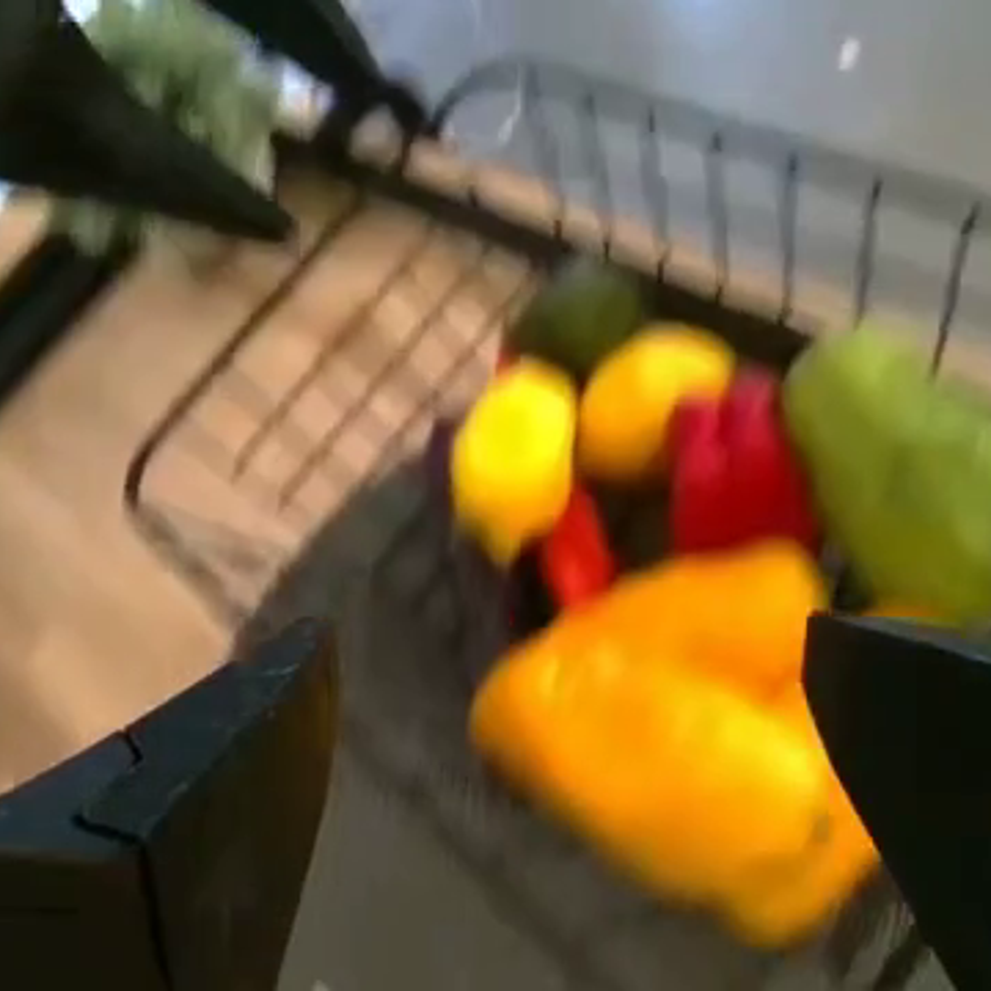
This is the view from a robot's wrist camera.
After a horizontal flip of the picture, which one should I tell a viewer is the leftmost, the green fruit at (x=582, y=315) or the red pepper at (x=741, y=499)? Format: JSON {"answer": "the red pepper"}
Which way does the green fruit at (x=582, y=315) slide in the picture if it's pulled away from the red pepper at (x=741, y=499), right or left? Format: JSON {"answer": "left"}
